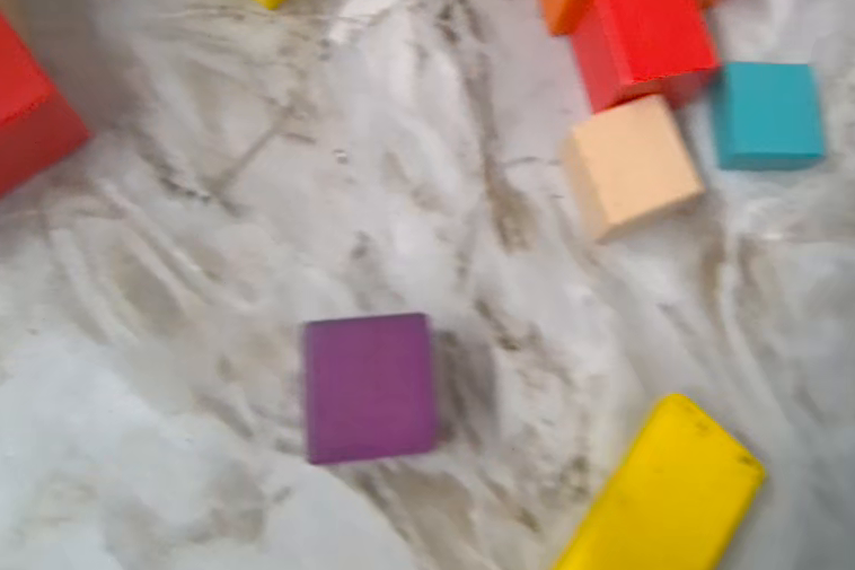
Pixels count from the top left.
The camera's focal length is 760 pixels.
Operator: Do you know how wide the teal cube at (x=770, y=133) is? Answer in a sentence.
Robot: The estimated width of the teal cube at (x=770, y=133) is 33 mm.
Operator: To pick up the purple brick at (x=372, y=359), how wide is it across? Answer in a sentence.
Robot: For the purple brick at (x=372, y=359), the width is 28 mm.
